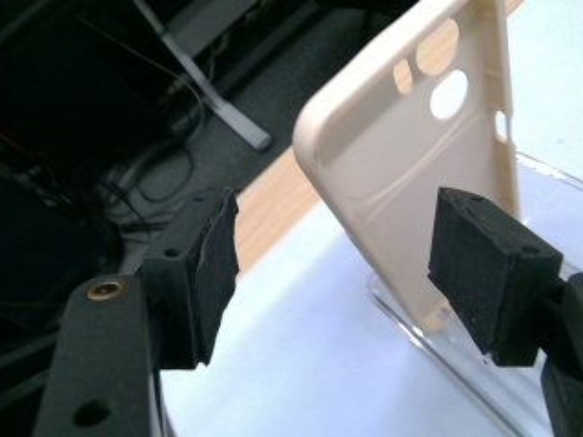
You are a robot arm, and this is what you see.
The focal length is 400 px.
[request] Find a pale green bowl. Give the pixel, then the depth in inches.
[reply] I can't tell, because I don't see any pale green bowl.
